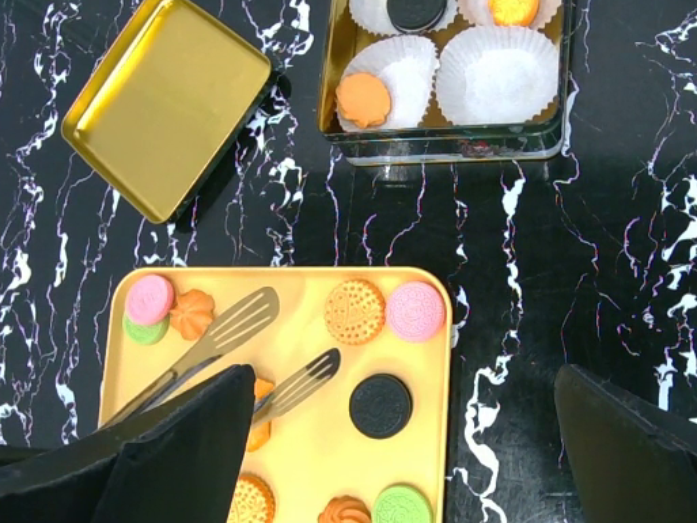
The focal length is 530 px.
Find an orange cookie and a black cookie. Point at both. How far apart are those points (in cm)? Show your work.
Orange cookie: at (250, 514), depth ~ 40.3 cm
Black cookie: at (381, 404), depth ~ 38.1 cm
Offset across the image ~ 13.4 cm
Depth offset = 40.3 - 38.1 = 2.2 cm
Straight-line distance = sqrt(offset across the image**2 + depth offset**2) = sqrt(13.4**2 + 2.2**2) = 13.6 cm
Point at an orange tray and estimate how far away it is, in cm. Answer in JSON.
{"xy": [317, 459], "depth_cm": 40.3}
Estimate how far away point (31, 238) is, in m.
0.525
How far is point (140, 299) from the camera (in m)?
0.452
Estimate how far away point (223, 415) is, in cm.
12.5
